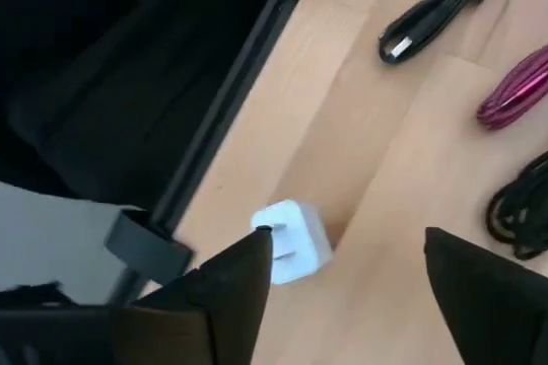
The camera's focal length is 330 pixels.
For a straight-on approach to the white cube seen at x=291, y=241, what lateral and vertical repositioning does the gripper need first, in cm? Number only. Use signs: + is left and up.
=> (2.1, -1.6)
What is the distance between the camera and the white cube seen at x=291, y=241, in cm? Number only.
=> 13.9
